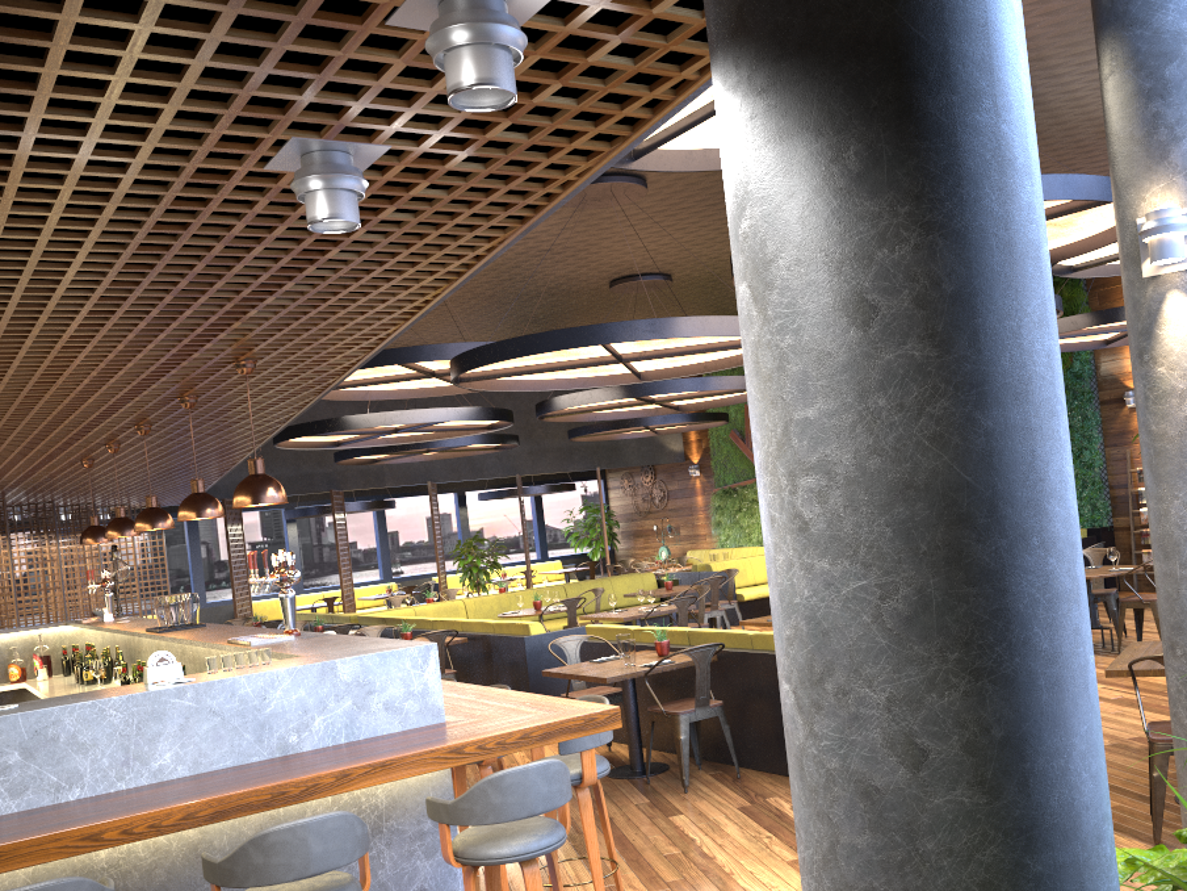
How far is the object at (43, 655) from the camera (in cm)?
993.3
